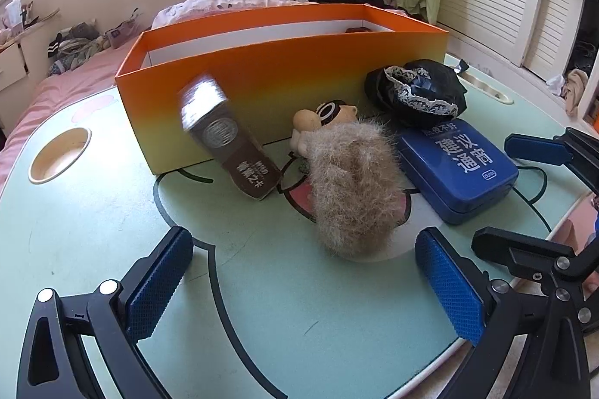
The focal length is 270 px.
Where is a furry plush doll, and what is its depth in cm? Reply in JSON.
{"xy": [354, 185], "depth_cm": 8.5}
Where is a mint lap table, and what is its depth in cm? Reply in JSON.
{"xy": [89, 218], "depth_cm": 10.8}
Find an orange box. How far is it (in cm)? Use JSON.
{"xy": [261, 77], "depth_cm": 12.0}
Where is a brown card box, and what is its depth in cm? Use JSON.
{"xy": [226, 141], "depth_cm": 9.6}
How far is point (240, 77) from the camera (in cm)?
11.6
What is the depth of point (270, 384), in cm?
6.2
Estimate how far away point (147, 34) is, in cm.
17.5
